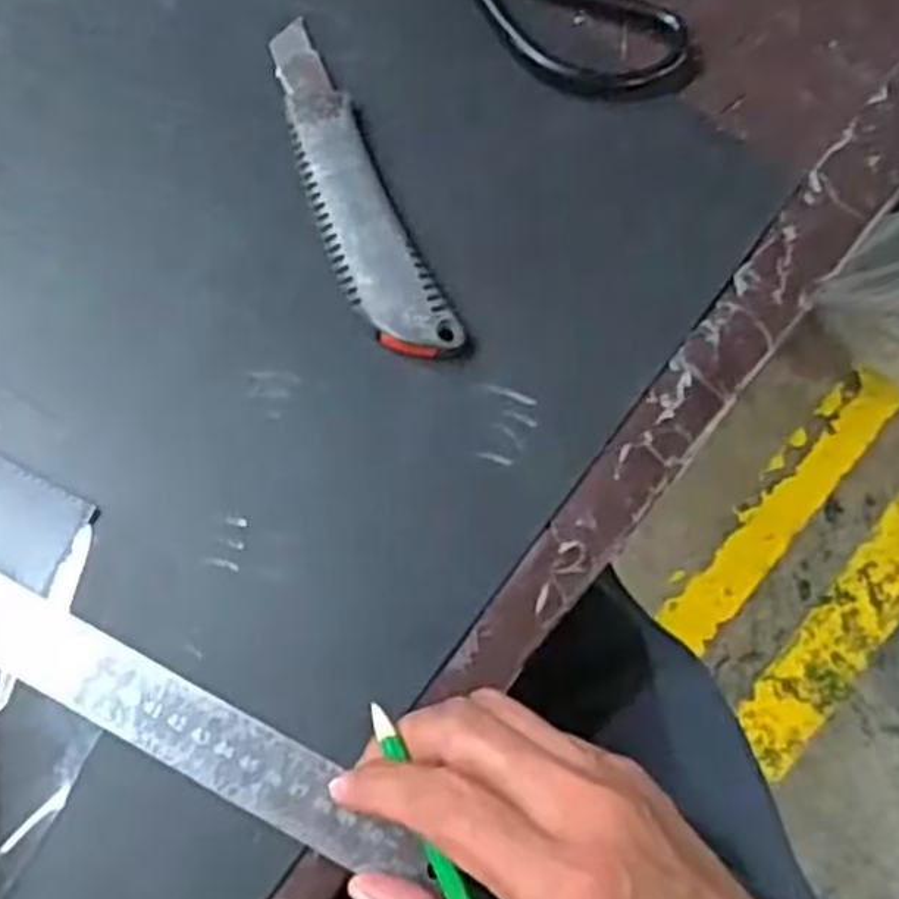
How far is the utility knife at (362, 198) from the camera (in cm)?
42.7
